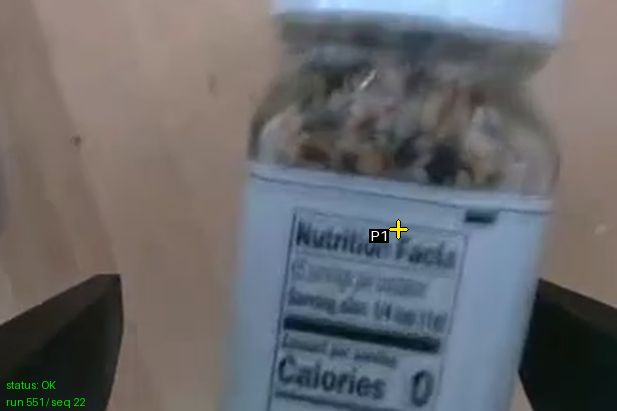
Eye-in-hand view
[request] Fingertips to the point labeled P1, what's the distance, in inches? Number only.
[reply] 1.5
